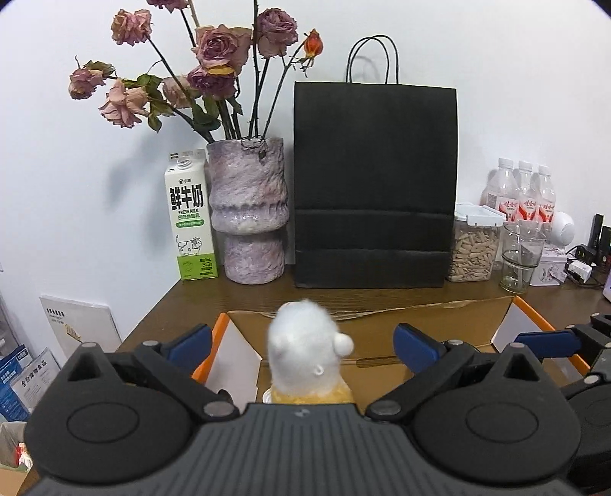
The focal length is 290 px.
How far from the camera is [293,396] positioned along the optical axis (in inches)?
7.20

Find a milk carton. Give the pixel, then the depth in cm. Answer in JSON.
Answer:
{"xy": [190, 221], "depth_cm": 46.8}

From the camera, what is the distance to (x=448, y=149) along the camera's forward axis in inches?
14.47

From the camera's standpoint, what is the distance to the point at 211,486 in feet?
0.115

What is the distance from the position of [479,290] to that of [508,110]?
38.6cm

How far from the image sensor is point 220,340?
0.238 metres

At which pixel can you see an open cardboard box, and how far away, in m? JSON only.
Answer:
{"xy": [431, 316], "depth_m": 0.273}

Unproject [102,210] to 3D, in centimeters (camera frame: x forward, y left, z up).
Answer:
(58.2, 50.5, 11.4)

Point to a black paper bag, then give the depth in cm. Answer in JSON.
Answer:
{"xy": [374, 183], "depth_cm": 41.1}

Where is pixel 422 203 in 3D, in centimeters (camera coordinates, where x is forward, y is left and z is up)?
(40.8, -18.2, 8.0)

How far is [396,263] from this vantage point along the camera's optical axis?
1.460ft

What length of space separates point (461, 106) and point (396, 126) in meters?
0.208

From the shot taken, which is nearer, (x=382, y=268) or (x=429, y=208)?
(x=429, y=208)

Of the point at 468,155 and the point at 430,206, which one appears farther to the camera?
the point at 468,155

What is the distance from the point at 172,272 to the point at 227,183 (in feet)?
1.064

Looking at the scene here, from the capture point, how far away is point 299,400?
182 mm

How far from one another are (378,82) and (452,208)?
0.877ft

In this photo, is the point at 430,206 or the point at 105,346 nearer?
the point at 430,206

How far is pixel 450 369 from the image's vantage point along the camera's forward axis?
7.5 cm

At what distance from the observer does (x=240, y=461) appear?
4.2cm

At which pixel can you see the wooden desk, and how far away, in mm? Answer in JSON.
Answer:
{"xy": [183, 301], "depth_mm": 435}
